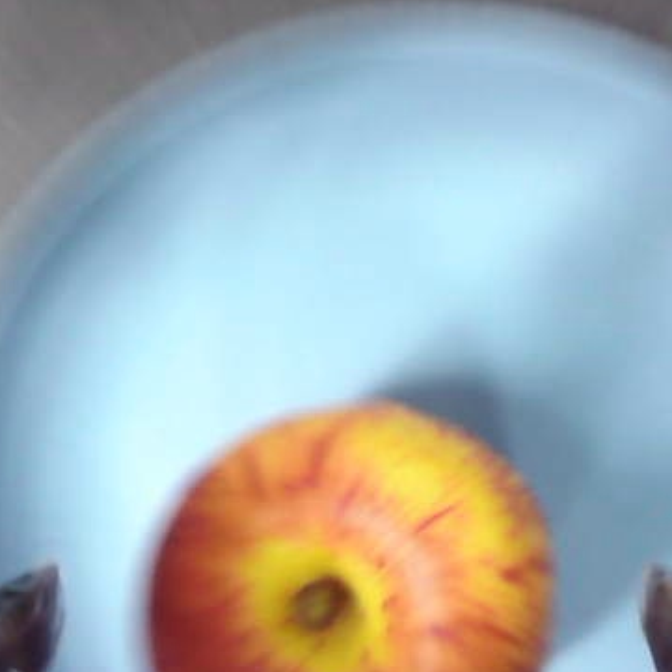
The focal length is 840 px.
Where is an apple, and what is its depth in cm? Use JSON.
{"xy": [350, 613], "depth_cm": 12.3}
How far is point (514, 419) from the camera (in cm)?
18.0
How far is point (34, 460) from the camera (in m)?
0.180
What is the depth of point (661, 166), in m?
0.167
